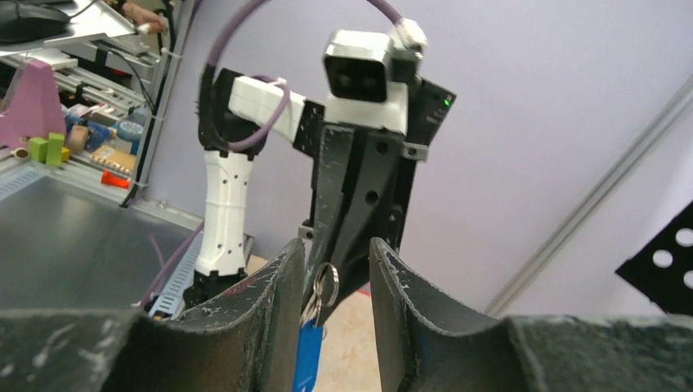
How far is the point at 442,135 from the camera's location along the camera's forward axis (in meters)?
0.796

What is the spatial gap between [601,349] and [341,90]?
0.741 feet

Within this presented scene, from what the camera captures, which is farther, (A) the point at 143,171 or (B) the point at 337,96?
(A) the point at 143,171

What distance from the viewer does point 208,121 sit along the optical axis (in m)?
0.505

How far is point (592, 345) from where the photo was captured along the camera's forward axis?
1.26 inches

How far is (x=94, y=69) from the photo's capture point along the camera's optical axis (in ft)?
3.944

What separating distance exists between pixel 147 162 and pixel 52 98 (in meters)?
0.251

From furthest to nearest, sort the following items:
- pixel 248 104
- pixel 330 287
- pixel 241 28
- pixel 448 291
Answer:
1. pixel 448 291
2. pixel 241 28
3. pixel 248 104
4. pixel 330 287

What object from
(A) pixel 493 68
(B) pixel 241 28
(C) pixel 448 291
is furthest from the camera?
(C) pixel 448 291

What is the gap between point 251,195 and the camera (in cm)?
86.1

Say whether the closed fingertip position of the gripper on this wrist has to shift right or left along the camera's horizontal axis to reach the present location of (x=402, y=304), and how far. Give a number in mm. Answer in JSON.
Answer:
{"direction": "right", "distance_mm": 17}

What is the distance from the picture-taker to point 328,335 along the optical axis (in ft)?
2.494

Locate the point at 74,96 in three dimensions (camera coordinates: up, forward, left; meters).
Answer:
(0.308, 1.058, 0.825)

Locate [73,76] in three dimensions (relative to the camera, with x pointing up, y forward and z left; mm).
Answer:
(394, 1127, 884)

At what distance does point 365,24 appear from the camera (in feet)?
2.250

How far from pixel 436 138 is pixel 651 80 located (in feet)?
1.546

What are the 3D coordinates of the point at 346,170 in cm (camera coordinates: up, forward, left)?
(1.8, 22.7, 0.0)

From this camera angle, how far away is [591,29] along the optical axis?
702 millimetres

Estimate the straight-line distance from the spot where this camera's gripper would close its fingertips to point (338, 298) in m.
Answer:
0.074

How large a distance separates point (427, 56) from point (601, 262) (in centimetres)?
61.9

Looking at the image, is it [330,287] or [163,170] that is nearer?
[330,287]

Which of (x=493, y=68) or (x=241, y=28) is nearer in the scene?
(x=241, y=28)

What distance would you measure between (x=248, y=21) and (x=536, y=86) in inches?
24.06

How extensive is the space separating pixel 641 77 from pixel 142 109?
1376mm

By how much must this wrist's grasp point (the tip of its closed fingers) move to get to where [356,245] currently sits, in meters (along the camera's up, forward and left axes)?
(-0.009, 0.073, -0.010)

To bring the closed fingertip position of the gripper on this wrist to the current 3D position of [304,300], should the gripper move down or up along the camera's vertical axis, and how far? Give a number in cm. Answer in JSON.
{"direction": "down", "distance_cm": 3.4}

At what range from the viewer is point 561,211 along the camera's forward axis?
0.900 m
